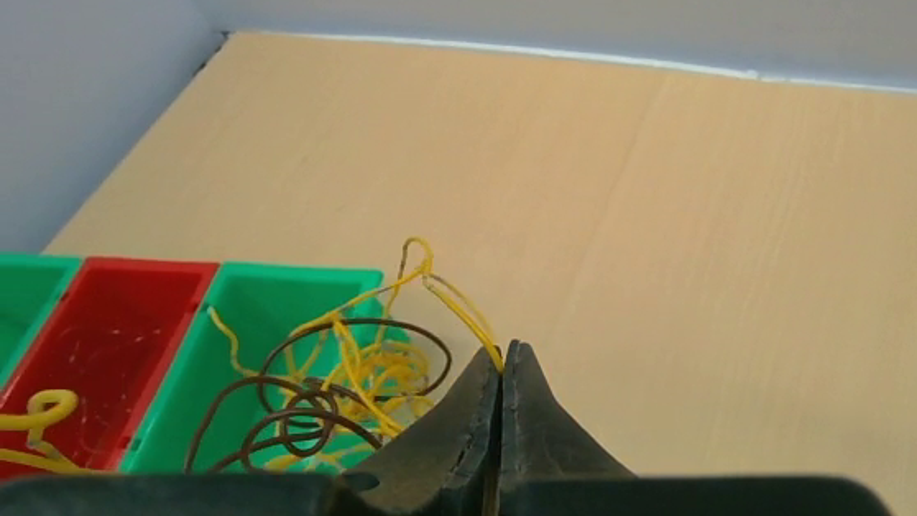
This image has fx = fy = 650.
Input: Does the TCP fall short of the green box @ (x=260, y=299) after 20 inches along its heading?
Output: No.
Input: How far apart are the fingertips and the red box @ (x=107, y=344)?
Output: 17.1 inches.
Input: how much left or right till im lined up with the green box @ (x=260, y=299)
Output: 6.8 inches left.
